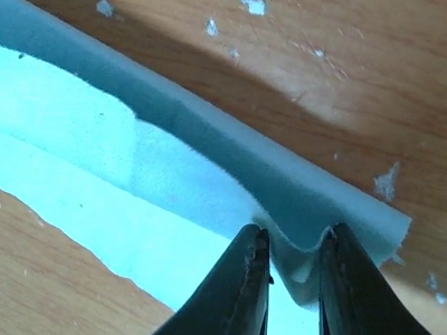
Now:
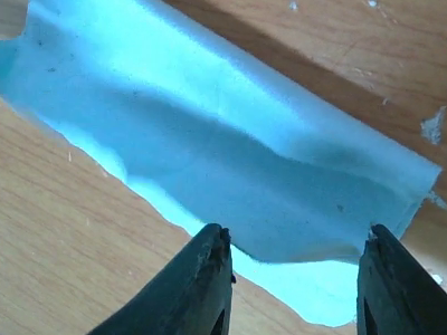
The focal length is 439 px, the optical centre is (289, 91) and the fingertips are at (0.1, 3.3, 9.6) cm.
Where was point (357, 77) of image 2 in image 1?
[305, 131]
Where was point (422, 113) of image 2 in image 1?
[375, 168]
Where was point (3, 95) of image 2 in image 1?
out of view
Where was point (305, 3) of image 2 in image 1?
[247, 51]
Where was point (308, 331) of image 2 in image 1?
out of view
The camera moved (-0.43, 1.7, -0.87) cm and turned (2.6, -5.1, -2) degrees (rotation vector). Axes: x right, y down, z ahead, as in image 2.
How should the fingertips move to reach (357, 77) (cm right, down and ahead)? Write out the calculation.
Match in image 1: (305, 131)
Lens distortion: small
Without the rotation = (305, 131) rotated by (-2.6, 5.1, 2) degrees = (343, 153)
Disparity in y = 153 - 77 = 76 px
Pixels from centre = 153 - 91 = 62 px
Depth = (focal length * move down - pixels from centre * move ahead) / disparity = (439 * 1.7 - 62 * (-0.87)) / 76 = (746.3 - (-53.94)) / 76 = 800.24 / 76 = 10.5 cm
Right of the camera = (x - centre x) * depth / focal length = (357 - 289) * 10.5 / 439 = 1.6 cm
Down from the camera = (y - centre y) * depth / focal length = (77 - 91) * 10.5 / 439 = -0.3 cm
Offset = (right, down, depth) - fingertips = (1.6, -0.3, 10.5) - (0.1, 3.3, 9.6) = (1.5, -3.6, 0.9) cm
Would the fingertips close on that exact spot? no
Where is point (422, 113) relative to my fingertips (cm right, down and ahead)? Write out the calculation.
Match in image 1: (375, 168)
Lens distortion: small
Without the rotation = (375, 168) rotated by (-2.6, 5.1, 2) degrees = (414, 194)
Disparity in y = 194 - 113 = 81 px
Pixels from centre = 194 - 91 = 103 px
Depth = (focal length * move down - pixels from centre * move ahead) / disparity = (439 * 1.7 - 103 * (-0.87)) / 81 = (746.3 - (-89.61)) / 81 = 835.91 / 81 = 10.3 cm
Right of the camera = (x - centre x) * depth / focal length = (422 - 289) * 10.3 / 439 = 3.1 cm
Down from the camera = (y - centre y) * depth / focal length = (113 - 91) * 10.3 / 439 = 0.5 cm
Offset = (right, down, depth) - fingertips = (3.1, 0.5, 10.3) - (0.1, 3.3, 9.6) = (3.0, -2.8, 0.7) cm
Would the fingertips close on that exact spot? no
